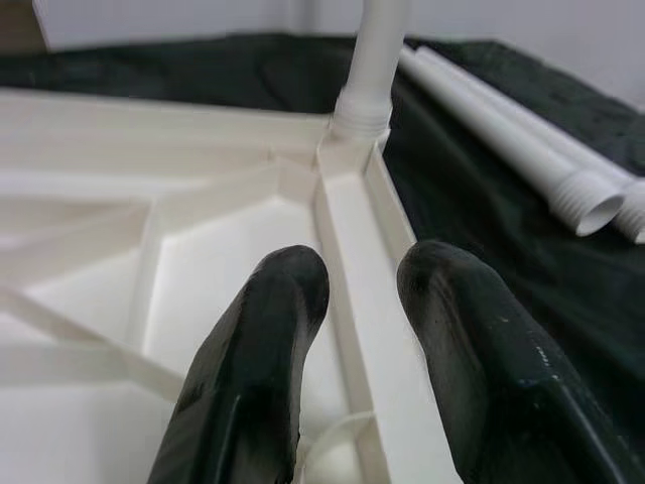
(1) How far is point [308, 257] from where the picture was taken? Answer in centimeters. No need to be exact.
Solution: 9
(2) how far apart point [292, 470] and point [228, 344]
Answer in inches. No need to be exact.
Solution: 1
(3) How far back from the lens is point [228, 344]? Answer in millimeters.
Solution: 62
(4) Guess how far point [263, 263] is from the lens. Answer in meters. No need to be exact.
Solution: 0.08
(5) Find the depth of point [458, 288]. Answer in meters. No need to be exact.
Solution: 0.07
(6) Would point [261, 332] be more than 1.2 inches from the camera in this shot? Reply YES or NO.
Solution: YES
